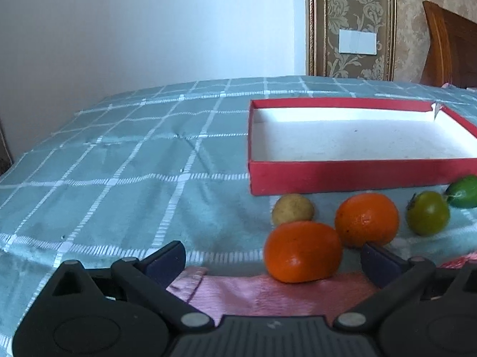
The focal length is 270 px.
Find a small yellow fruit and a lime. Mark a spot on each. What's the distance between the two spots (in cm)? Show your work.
Small yellow fruit: at (293, 208), depth ≈ 18.5 cm
Lime: at (466, 190), depth ≈ 19.6 cm
Offset across the image ≈ 16.1 cm
Depth offset = 19.6 - 18.5 = 1.1 cm
Total distance = √(offset across the image² + depth offset²) = √(16.1² + 1.1²) = 16.1 cm
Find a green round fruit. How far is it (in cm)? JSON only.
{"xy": [427, 213], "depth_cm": 17.2}
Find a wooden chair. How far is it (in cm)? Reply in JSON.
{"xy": [461, 48], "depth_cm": 96.6}
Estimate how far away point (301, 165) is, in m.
0.214
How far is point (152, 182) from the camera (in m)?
0.252
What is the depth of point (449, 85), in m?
0.946
